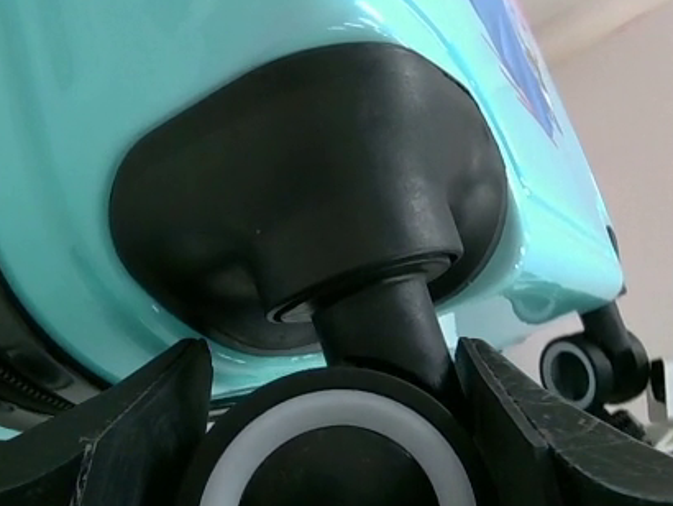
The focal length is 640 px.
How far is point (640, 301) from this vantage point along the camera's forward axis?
80.5cm

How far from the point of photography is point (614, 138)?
0.87m

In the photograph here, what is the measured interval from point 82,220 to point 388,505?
79mm

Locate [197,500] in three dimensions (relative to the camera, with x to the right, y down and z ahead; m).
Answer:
(-0.022, 0.039, 0.101)

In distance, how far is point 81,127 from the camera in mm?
127

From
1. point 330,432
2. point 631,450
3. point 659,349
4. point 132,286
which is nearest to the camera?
point 631,450

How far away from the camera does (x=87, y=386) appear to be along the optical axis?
0.14 m

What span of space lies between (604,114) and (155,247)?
0.88 meters

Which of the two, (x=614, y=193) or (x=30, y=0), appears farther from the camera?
(x=614, y=193)

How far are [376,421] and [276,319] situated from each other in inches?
1.16

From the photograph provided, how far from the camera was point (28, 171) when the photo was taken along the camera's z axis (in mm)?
131

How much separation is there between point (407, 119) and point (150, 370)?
0.07 m

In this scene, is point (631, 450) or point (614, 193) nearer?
point (631, 450)

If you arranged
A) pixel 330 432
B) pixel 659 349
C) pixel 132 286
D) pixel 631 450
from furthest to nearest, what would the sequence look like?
pixel 659 349 > pixel 132 286 > pixel 330 432 > pixel 631 450

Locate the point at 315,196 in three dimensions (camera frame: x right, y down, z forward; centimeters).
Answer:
(-0.4, -1.0, 11.5)

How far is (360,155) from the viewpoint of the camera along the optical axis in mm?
116

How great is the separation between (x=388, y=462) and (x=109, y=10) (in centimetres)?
10.0

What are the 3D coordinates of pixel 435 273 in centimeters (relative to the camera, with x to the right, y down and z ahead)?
(2.0, 0.4, 12.7)

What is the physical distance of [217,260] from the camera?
0.402 ft

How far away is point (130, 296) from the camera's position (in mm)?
130

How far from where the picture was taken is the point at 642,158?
2.757 feet

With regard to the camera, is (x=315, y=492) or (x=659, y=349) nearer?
(x=315, y=492)

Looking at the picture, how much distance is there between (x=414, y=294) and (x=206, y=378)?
56mm
